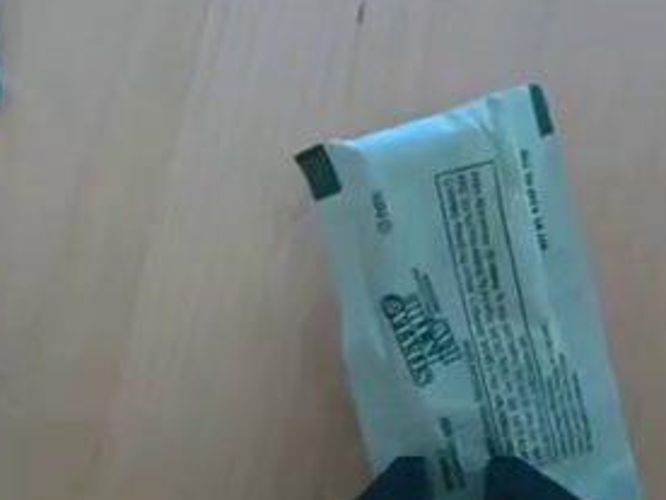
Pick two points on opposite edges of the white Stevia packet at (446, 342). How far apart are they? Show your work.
Real size ≈ 2.9 cm
Edges: (348, 367), (596, 305)
Size in the image = √((596 - 348)² + (367 - 305)²) = 256 px
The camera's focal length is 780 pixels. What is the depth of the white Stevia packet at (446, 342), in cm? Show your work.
Distance = focal length · real size / size in the image = 780 · 2.9 / 256 = 8.8 cm
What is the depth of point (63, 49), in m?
0.093
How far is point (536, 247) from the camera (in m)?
0.087
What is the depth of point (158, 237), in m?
0.094
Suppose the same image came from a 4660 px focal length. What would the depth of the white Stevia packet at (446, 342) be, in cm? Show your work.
Distance = focal length · real size / size in the image = 4660 · 2.9 / 256 = 52.8 cm
